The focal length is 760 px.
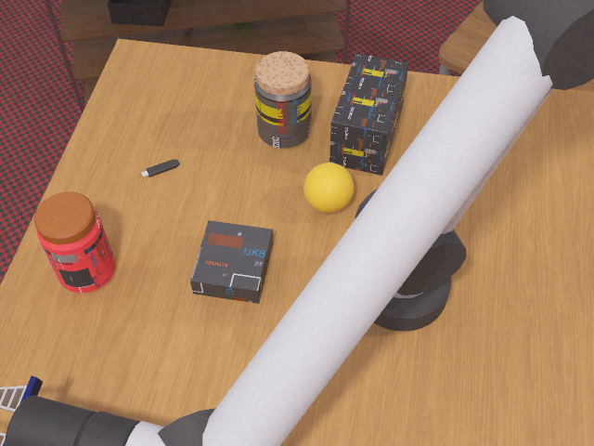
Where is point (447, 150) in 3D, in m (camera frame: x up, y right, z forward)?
(0.055, 0.114, 0.575)

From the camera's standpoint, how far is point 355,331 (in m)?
0.60

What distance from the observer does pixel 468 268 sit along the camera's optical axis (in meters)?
0.86

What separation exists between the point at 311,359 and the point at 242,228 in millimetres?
295

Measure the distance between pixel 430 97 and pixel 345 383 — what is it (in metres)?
0.43

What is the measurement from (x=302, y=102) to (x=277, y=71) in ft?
0.15

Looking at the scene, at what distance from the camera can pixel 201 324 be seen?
82.4cm

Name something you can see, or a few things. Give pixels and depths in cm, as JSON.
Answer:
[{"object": "plug", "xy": [161, 168], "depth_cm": 95.0}, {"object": "jar", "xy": [74, 242], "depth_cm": 77.4}, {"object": "box", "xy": [232, 262], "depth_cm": 83.7}]

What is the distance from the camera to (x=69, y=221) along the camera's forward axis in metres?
0.77

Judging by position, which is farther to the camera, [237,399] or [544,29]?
[237,399]

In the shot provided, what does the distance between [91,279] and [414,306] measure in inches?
13.67

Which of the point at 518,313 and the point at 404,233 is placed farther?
the point at 518,313

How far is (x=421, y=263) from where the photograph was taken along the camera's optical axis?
72.2 centimetres

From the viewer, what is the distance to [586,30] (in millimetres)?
546

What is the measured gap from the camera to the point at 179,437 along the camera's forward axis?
626 millimetres

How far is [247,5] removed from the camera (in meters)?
2.12

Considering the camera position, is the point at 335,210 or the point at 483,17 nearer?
the point at 335,210

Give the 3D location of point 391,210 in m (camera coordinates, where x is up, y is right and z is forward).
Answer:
(0.010, 0.072, 0.585)
